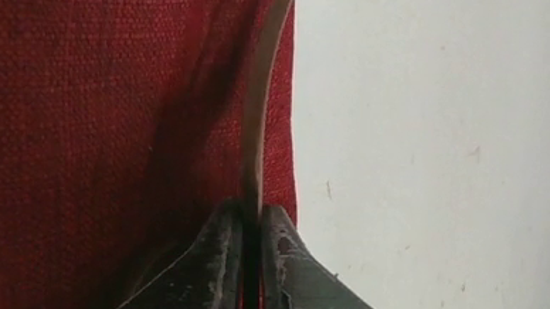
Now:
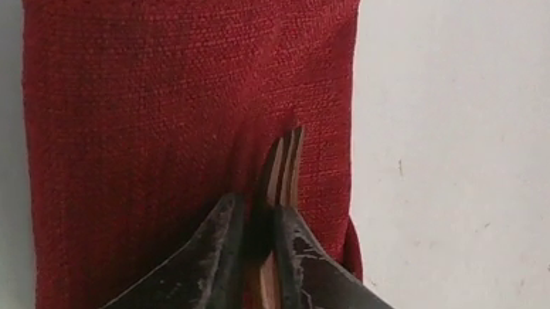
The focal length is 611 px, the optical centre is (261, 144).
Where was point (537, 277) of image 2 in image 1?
[454, 297]
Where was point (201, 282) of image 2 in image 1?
on the gripper
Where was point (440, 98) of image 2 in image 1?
[357, 120]
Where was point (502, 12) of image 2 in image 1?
[402, 40]
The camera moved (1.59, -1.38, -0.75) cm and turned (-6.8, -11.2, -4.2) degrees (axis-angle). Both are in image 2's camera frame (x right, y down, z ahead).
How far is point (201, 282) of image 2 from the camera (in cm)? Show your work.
In image 1: it moves with the camera, so can't triangulate
Depth by eye: about 9.4 cm
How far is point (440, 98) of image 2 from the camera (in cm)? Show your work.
In image 1: (357, 120)
Lens distortion: small
Corrected for the turn = (357, 120) rotated by (6.8, 11.2, 4.2) degrees = (491, 55)
Parallax in x = 491 - 440 = 51 px
Pixels from centre = 491 - 261 = 230 px
Depth = (focal length * move right - pixels from centre * move ahead) / parallax = (611 * 1.59 - 230 * (-0.75)) / 51 = (971.49 - (-172.5)) / 51 = 1143.99 / 51 = 22.4 cm
